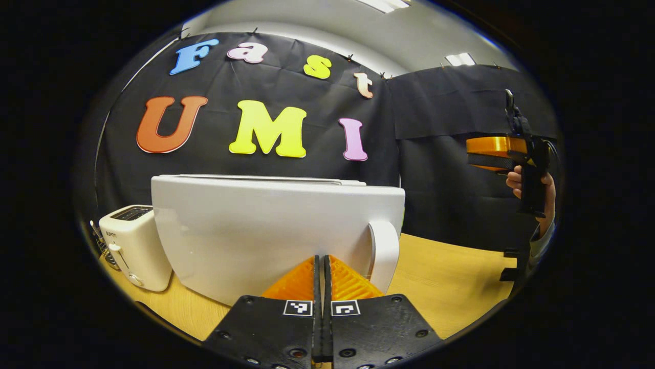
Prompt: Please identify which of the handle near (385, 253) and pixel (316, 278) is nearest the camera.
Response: pixel (316, 278)

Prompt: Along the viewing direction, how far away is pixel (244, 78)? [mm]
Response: 526 millimetres

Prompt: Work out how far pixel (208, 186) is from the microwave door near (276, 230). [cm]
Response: 7.0 centimetres

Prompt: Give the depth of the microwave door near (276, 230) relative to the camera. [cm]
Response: 12.2 centimetres

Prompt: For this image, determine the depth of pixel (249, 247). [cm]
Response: 11.7 centimetres

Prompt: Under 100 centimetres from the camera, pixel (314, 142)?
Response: yes

